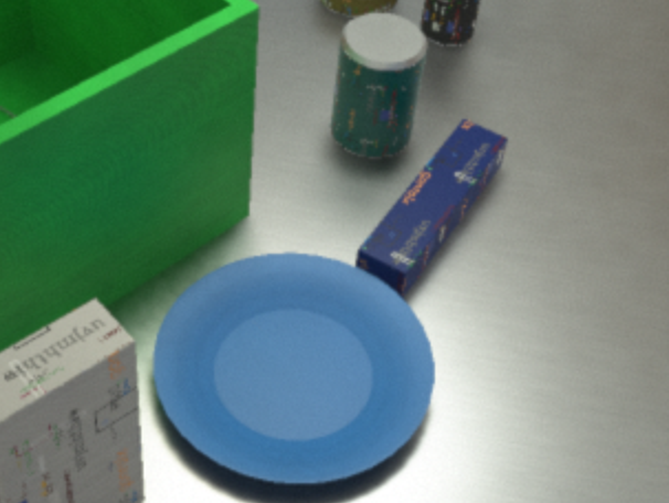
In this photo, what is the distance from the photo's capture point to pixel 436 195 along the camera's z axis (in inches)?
39.89

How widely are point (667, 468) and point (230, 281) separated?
358mm

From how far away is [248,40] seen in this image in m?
0.88

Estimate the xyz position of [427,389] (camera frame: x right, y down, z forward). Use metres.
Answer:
(0.068, 0.102, 0.904)

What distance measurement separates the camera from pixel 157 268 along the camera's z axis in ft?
3.20

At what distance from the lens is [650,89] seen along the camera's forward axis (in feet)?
3.88

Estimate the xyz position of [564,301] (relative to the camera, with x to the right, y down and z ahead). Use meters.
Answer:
(0.187, 0.040, 0.998)

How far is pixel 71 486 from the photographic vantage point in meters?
0.76

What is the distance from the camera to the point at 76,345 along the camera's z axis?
70.1cm

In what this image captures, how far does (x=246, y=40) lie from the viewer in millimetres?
877

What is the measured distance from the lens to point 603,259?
3.385 ft
